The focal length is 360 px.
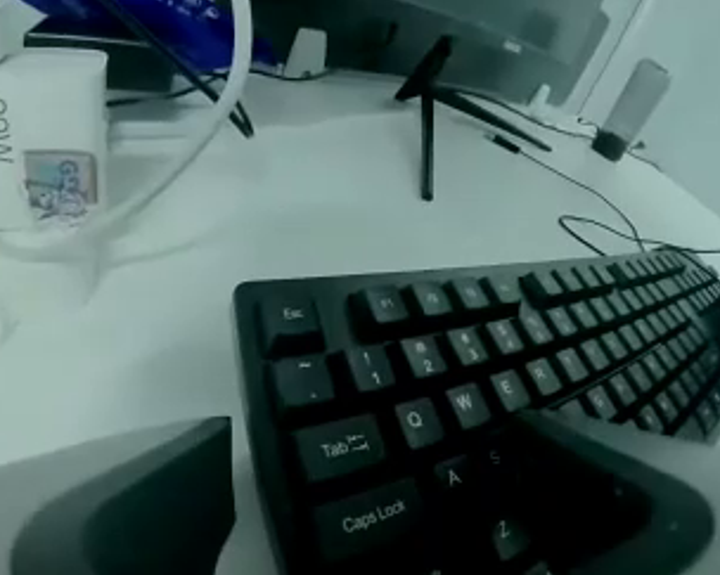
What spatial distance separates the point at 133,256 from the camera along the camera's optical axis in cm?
15.2

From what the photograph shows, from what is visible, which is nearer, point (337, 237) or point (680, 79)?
point (337, 237)

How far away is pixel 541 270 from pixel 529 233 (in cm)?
14.2

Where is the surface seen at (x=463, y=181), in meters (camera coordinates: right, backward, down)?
(0.091, -0.297, -0.093)

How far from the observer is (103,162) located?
0.347ft

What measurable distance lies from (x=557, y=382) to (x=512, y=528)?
5.3 centimetres

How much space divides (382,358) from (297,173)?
16.4cm

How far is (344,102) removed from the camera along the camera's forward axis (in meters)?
0.342

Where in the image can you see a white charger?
(36, 140)

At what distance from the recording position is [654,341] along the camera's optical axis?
0.145 m

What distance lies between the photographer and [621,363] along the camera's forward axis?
0.133 m

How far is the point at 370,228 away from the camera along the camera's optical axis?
216 millimetres

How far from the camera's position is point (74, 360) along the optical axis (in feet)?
0.375

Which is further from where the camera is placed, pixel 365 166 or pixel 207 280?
pixel 365 166

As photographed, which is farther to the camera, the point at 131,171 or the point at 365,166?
the point at 365,166

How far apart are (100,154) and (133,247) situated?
0.061 metres

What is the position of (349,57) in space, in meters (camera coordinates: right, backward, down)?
(-0.016, -0.366, -0.267)

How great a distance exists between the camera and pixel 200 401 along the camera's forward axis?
12.2 centimetres
